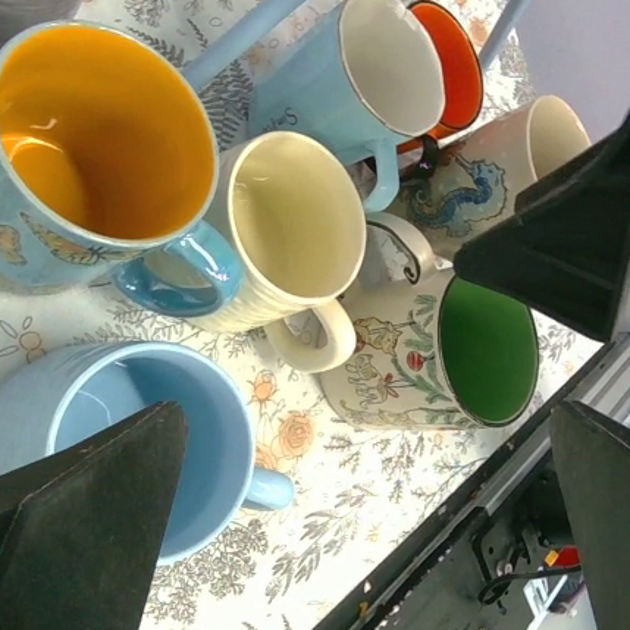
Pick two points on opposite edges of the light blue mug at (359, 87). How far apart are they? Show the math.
Physical size ≈ 9.2 cm
Edges: (324, 143), (409, 11)
Size in pixels = √((409 − 324)² + (143 − 11)²) = 157 px
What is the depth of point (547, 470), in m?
0.579
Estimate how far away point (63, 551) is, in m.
0.091
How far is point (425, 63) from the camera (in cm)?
37.7
